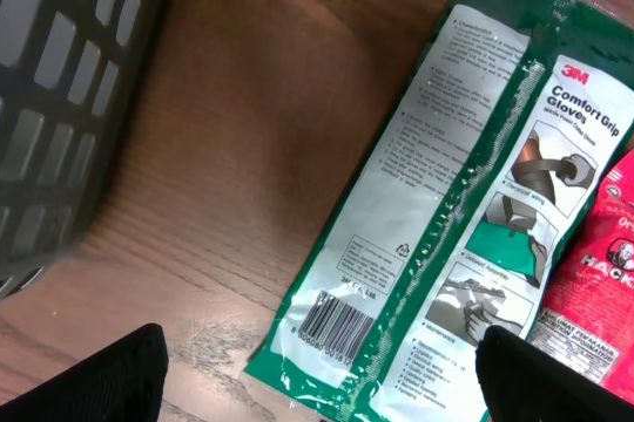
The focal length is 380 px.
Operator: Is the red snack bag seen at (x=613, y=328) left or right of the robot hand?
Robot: Right.
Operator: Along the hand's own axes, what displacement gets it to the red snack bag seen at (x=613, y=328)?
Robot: 16.4 centimeters right, 7.8 centimeters down and 8.9 centimeters forward.
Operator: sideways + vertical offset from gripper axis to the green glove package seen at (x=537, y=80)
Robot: 13.0 centimeters right and 4.4 centimeters up.
